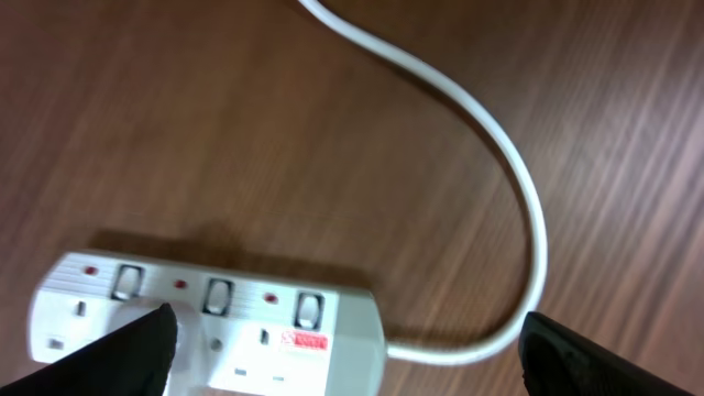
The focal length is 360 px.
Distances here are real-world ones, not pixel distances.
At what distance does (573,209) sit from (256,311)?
210mm

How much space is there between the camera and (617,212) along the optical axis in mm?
231

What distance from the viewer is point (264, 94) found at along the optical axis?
0.745 ft

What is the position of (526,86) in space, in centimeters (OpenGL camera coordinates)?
(11.4, 7.1, -22.8)

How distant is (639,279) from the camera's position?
233 mm

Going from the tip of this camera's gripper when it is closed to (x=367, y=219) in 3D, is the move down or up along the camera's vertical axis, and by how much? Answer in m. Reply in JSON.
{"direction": "up", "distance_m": 0.020}

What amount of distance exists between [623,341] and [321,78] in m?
0.262

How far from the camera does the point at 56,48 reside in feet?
0.739

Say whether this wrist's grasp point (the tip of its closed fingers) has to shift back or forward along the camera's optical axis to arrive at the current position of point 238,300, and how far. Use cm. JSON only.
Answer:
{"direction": "forward", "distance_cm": 11.5}

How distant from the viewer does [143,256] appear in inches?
8.86

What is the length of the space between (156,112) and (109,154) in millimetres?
41

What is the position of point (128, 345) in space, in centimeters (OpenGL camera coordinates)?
(-4.6, -3.1, -7.4)

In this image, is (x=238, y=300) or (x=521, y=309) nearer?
(x=238, y=300)

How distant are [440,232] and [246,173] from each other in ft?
0.427

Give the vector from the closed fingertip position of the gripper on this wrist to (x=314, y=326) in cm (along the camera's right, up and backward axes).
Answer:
(-2.0, -4.1, -11.3)

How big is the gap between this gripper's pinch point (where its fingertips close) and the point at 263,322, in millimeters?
129

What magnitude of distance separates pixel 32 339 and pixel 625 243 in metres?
0.369

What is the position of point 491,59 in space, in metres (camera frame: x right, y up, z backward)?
(0.091, 0.088, -0.228)

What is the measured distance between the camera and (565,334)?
0.077m

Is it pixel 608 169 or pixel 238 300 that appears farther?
pixel 608 169

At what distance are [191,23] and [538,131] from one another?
232mm

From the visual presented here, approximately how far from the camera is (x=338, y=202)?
9.02 inches

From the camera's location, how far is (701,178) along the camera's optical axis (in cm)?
23.1

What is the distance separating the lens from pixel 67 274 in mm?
207
